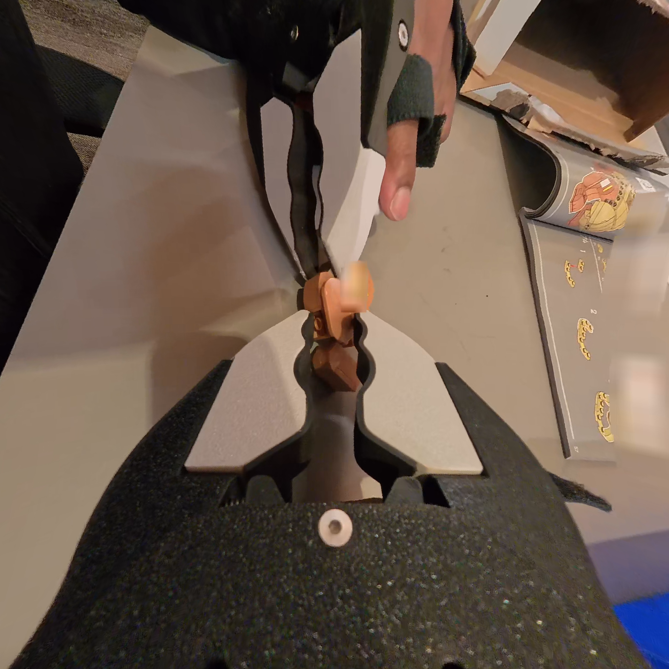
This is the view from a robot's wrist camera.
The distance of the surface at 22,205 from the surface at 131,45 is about one hundred seventy-one centimetres.
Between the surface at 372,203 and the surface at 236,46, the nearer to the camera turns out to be the surface at 372,203.
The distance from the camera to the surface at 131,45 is one hundred eighteen centimetres.
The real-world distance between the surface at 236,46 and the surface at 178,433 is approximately twenty-seven centimetres.
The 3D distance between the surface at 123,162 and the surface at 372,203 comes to fifteen centimetres.
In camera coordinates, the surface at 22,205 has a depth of thirteen centimetres.
